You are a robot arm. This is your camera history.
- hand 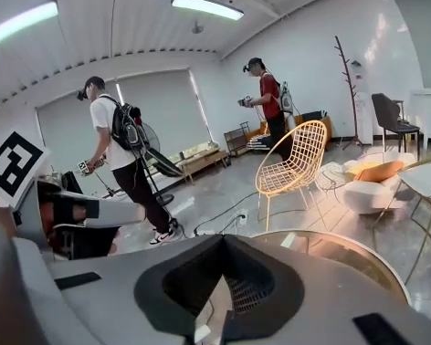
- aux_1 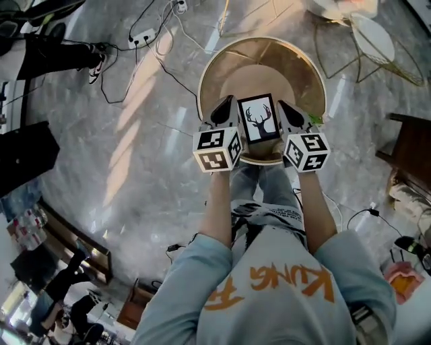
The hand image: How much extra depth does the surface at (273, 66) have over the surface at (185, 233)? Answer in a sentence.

From the camera, the surface at (273, 66) is more distant than the surface at (185, 233) by 1.06 m.

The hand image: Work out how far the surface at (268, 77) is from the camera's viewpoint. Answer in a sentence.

Relative to the camera, the surface at (268, 77) sits at a depth of 1.47 m.

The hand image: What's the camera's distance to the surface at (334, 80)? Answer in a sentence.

The surface at (334, 80) lies at roughly 1.66 m from the camera.

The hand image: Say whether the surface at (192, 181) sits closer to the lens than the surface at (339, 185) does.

no

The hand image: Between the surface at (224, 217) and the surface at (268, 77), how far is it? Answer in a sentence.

From the surface at (268, 77) to the surface at (224, 217) it is 1.80 m.

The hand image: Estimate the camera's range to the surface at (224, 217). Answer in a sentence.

The camera sees the surface at (224, 217) at a depth of 1.41 m.

